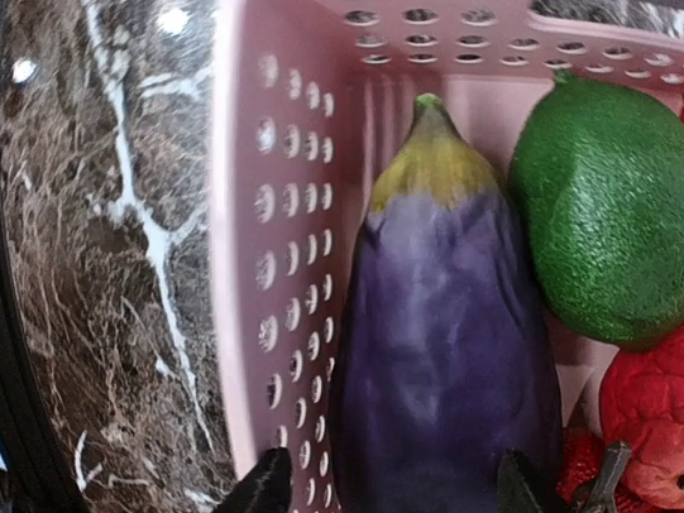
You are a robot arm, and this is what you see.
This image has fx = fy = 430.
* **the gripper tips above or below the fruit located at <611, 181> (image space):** Below
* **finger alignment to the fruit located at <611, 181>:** Right 53 mm, then up 61 mm
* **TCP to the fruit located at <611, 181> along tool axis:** 32 mm
